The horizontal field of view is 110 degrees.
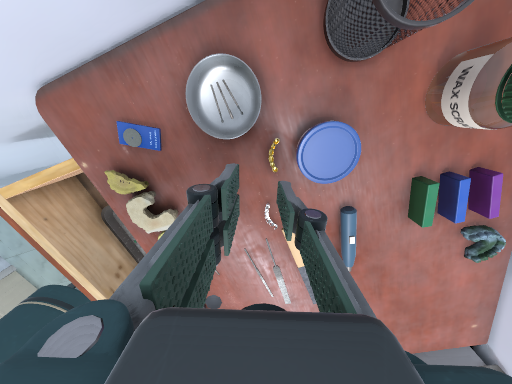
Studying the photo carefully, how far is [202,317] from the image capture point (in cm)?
2.2

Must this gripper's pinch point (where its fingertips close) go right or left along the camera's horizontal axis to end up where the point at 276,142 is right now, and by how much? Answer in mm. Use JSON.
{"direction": "right", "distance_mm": 26}

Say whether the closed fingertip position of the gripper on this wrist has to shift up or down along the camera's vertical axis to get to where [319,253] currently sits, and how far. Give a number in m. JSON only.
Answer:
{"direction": "down", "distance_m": 0.023}

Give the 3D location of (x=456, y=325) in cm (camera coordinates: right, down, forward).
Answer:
(44.3, 29.5, 39.7)

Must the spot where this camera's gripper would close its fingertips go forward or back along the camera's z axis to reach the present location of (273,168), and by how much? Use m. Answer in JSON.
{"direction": "forward", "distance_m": 0.088}

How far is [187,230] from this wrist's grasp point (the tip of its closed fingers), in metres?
0.103

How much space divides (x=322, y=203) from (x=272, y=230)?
0.094 m

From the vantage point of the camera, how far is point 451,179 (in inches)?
9.62

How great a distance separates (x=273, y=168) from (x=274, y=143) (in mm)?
37

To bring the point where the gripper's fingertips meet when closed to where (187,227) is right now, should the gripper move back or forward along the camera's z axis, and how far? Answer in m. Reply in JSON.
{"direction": "back", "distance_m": 0.096}

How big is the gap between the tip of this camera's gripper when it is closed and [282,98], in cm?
14.1

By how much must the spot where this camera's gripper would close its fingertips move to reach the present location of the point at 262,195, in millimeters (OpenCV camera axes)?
(8, -3, 108)

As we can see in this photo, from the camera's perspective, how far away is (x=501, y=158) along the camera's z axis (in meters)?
0.248

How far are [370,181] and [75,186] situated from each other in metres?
0.656

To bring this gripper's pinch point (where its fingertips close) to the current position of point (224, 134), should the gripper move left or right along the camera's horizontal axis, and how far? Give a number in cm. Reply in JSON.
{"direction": "left", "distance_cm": 4.4}

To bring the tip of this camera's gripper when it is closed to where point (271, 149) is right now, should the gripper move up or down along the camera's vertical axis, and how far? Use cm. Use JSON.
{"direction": "up", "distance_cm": 6.7}

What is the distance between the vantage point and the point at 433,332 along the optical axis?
410mm

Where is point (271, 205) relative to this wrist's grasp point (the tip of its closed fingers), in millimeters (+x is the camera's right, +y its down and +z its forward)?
(23, 13, 115)

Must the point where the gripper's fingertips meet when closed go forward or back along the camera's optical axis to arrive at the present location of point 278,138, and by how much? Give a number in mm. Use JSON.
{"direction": "forward", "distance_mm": 72}

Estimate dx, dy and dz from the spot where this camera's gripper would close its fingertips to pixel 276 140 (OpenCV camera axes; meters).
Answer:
(0.026, -0.080, 0.072)
